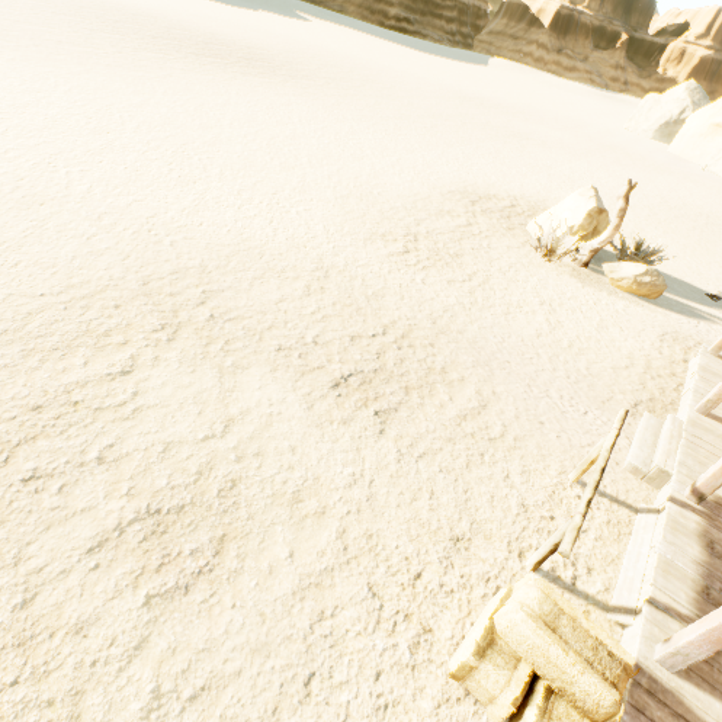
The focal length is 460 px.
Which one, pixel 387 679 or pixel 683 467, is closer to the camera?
pixel 387 679

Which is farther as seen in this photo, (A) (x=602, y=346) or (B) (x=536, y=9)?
(B) (x=536, y=9)

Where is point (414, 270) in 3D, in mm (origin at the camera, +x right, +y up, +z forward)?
(1160, 1993, 10665)

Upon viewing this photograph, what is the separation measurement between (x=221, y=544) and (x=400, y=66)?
50984 mm

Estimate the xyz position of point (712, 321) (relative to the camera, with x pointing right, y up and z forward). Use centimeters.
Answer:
(893, 96, 1282)

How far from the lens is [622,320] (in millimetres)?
11423

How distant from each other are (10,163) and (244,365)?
803 cm

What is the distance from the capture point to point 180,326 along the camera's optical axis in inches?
273

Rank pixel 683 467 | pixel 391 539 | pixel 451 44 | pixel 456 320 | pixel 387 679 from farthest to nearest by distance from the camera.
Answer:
pixel 451 44, pixel 456 320, pixel 683 467, pixel 391 539, pixel 387 679

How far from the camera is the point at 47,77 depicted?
15.4 metres

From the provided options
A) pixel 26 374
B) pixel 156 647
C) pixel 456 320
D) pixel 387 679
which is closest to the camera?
pixel 156 647

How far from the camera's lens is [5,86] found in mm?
13615

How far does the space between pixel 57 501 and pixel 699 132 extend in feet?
161

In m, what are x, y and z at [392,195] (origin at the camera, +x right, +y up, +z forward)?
(0.91, 5.00, 14.53)

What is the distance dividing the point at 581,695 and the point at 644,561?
252cm

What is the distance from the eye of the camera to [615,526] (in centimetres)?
615

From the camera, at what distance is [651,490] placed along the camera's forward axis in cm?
690

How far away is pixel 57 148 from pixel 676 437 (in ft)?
46.5

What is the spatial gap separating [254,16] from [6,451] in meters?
61.4

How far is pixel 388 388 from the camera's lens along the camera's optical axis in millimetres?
7113

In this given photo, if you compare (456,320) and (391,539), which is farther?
(456,320)

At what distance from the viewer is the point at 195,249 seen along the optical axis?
8.90 metres

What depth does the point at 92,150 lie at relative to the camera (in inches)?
451
